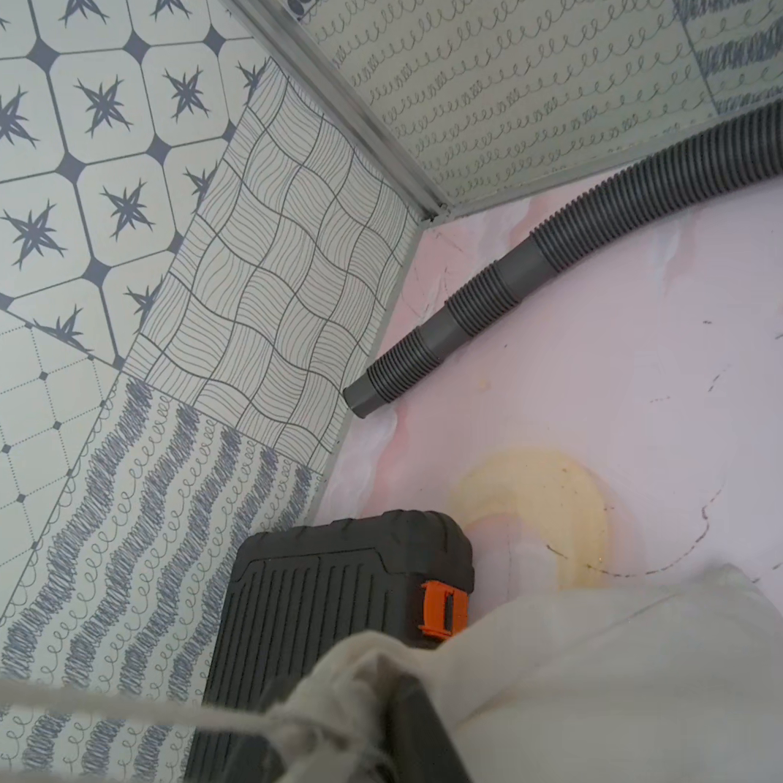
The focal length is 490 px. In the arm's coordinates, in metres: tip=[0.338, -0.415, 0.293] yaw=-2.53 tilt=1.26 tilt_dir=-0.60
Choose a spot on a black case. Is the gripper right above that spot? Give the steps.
Black case: pixel (321, 593)
Where the gripper would land: (760, 772)
Offset right in the picture ~ -0.246 m
Offset up in the picture ~ 0.128 m
Picture right, in the arm's axes = (cos(yaw), sin(yaw)) = (cos(-2.53), sin(-2.53)) = (-0.819, -0.574)
Picture up, in the arm's axes = (-sin(yaw), cos(yaw)) = (0.574, -0.819)
Move = offset right * picture right + offset up * picture up = -0.246 * (-0.819, -0.574) + 0.128 * (0.574, -0.819) = (0.275, 0.036) m
Goal = tip + move = (0.338, -0.415) + (0.275, 0.036) = (0.613, -0.379) m
Length of the move = sqrt(0.275**2 + 0.036**2) = 0.277 m
Lined up (within 0.02 m)? 0.277 >= 0.02, so no
